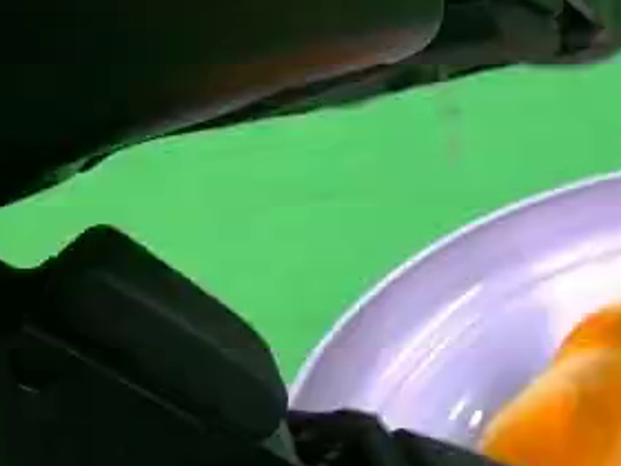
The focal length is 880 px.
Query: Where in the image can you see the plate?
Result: 471,327
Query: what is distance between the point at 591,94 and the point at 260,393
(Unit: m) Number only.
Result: 0.323
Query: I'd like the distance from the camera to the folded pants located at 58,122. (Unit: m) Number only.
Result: Folded pants not found
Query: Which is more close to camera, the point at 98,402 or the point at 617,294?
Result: point at 98,402
